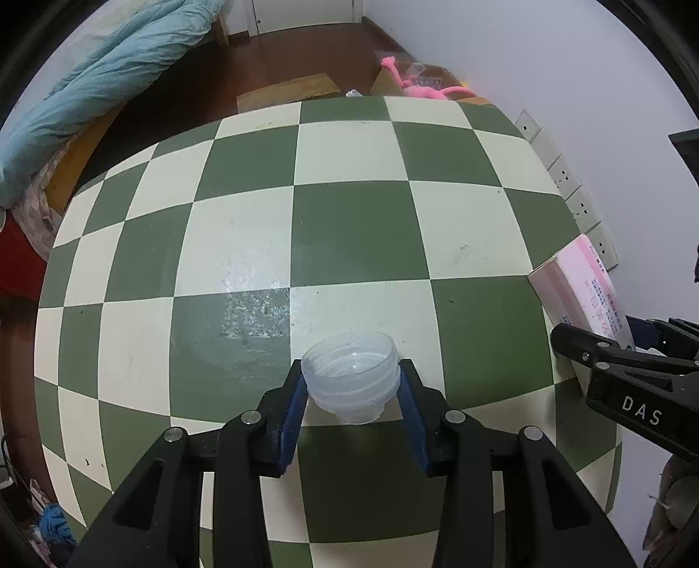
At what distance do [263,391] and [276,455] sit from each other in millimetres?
73

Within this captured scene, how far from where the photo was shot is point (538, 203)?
0.172m

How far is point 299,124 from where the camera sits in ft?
0.627

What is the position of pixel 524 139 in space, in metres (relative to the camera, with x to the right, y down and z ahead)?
(0.180, -0.165, 0.201)

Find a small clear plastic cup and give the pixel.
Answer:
[352,380]

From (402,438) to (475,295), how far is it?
91 mm

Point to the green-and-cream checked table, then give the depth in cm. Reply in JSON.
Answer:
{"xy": [245, 245], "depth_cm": 15.5}

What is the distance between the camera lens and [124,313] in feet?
0.455

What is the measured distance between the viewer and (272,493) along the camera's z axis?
0.364 ft

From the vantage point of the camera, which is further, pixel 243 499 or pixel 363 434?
pixel 363 434

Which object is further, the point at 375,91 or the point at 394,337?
the point at 375,91

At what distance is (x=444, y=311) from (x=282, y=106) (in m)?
0.230

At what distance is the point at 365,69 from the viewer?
957 millimetres

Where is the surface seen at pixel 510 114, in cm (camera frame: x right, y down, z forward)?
(42.2, -48.6, 49.9)

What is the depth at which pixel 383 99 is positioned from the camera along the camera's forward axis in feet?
0.676

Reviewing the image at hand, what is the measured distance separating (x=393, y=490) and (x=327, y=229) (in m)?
0.154

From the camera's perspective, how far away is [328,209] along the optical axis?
0.163 meters

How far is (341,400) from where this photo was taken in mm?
109

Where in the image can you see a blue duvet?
(101, 74)

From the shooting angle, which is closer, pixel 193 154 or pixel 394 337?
pixel 394 337
